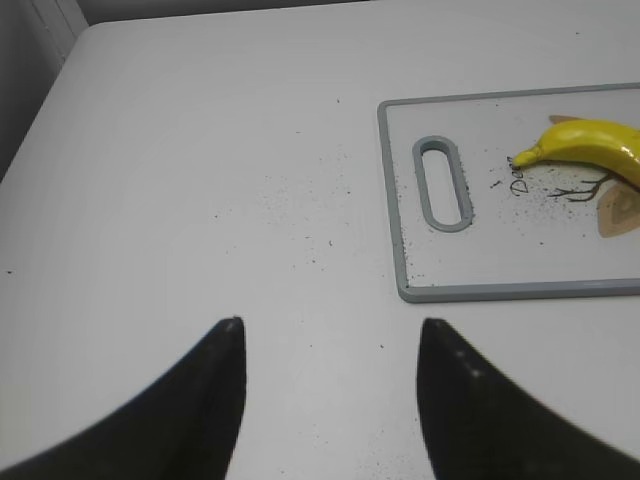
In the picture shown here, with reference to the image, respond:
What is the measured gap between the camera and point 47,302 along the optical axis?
0.39 metres

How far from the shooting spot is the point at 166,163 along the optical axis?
0.48m

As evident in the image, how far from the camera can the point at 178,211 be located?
43.7cm

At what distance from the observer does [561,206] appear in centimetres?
39.9

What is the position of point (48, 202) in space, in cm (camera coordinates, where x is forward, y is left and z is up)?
(45.8, 25.3, 2.1)

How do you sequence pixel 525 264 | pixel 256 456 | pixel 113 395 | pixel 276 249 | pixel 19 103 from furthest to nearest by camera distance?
pixel 19 103 > pixel 276 249 > pixel 525 264 > pixel 113 395 > pixel 256 456

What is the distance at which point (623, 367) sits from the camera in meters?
0.32

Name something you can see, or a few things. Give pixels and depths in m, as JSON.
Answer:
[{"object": "board", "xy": [500, 260], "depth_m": 0.374}]

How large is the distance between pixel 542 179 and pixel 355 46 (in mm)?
269

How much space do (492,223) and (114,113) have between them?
1.316 feet

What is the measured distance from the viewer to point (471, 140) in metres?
0.46

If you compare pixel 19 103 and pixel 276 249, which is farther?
pixel 19 103

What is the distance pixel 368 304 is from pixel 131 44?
45.9cm

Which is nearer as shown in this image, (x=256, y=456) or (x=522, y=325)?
(x=256, y=456)

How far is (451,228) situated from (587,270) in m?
0.10

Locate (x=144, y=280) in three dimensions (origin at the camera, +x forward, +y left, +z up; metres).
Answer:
(0.396, 0.143, -0.044)

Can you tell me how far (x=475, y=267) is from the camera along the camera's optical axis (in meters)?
0.37

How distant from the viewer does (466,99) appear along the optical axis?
0.49 m
